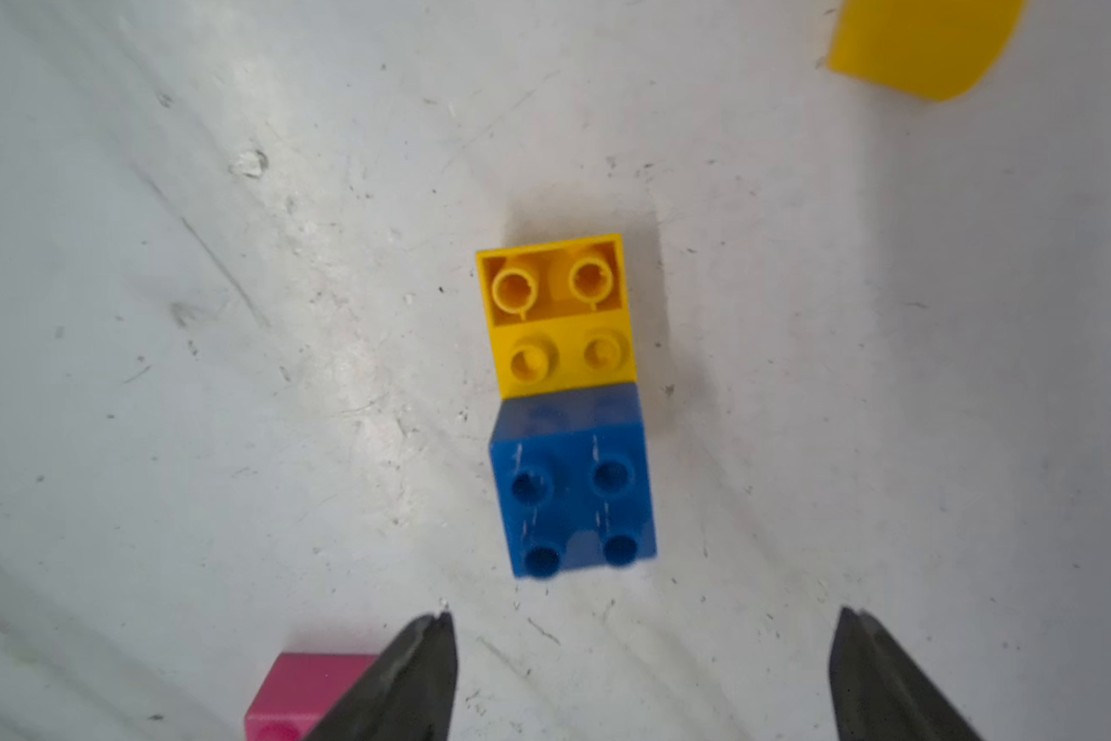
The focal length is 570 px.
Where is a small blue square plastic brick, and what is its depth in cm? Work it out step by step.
Pixel: (566, 441)
Opposite edges: (498, 493), (647, 471)
Size in the image = sqrt((647 - 498)**2 + (493 - 471)**2) = 151 px
Physical size ~ 3.0 cm
Depth = focal length * physical size / size in the image = 570 * 3.0 / 151 = 11.3 cm
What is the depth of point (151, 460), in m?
0.14
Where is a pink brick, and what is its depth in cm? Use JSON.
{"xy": [304, 682], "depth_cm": 16.0}
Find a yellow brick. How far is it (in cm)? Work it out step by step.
Pixel: (555, 288)
Opposite edges: (489, 325), (627, 307)
Size in the image = sqrt((627 - 489)**2 + (325 - 307)**2) = 139 px
Physical size ~ 3.0 cm
Depth = focal length * physical size / size in the image = 570 * 3.0 / 139 = 12.3 cm
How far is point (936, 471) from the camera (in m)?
0.17
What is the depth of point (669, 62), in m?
0.13
